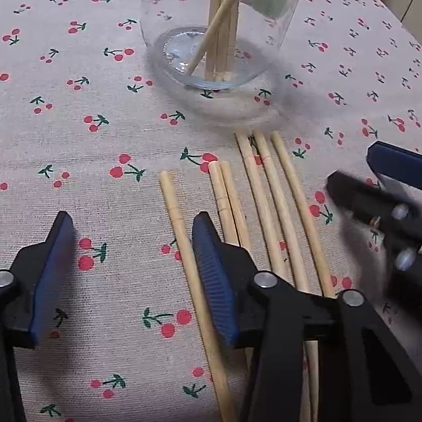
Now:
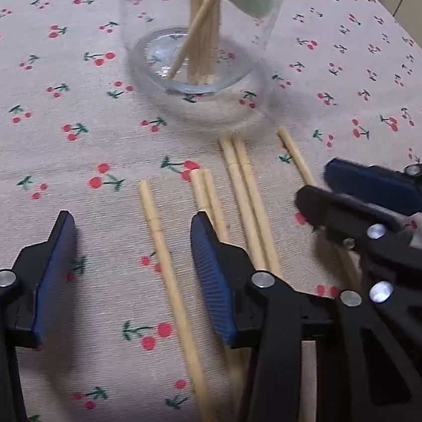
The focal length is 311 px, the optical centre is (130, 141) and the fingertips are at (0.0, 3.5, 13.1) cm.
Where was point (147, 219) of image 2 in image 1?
[168, 208]
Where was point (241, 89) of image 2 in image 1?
[256, 87]
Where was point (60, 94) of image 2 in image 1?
[80, 87]
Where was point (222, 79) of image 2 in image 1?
[239, 77]
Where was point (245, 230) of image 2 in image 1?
[262, 221]
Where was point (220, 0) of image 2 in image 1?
[238, 1]
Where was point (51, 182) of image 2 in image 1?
[73, 170]
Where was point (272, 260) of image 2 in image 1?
[291, 247]
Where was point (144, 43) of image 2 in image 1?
[163, 40]
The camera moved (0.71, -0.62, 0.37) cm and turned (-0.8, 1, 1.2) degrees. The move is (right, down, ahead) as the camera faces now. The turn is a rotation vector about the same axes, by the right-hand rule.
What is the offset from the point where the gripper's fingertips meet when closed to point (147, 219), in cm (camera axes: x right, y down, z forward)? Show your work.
Match in image 1: (168, 208)
Lens distortion: small
Without the rotation = (168, 208) rotated by (0.8, -1, -1.2) degrees = (164, 203)
Parallax in x = 164 - 147 = 17 px
Pixels from centre = 164 - 130 = 34 px
Depth = (focal length * move right - pixels from centre * move ahead) / parallax = (311 * 0.71 - 34 * 0.37) / 17 = (220.81 - 12.58) / 17 = 208.23 / 17 = 12.2 cm
Right of the camera = (x - centre x) * depth / focal length = (147 - 130) * 12.2 / 311 = 0.7 cm
Down from the camera = (y - centre y) * depth / focal length = (219 - 141) * 12.2 / 311 = 3.1 cm
From the fingertips = (right, down, depth) - fingertips = (0.7, 3.1, 12.2) - (0.0, 3.5, 13.1) = (0.7, -0.4, -0.9) cm
Would the fingertips close on that exact spot? yes
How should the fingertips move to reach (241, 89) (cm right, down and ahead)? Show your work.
Match in image 1: (256, 87)
Lens distortion: too large to triangulate
Estimated depth: about 17.5 cm
Right of the camera: about 6.6 cm
Down from the camera: about -3.1 cm
From the fingertips = (right, down, depth) - fingertips = (6.6, -3.1, 17.5) - (0.0, 3.5, 13.1) = (6.6, -6.6, 4.4) cm
Would the fingertips close on that exact spot? no
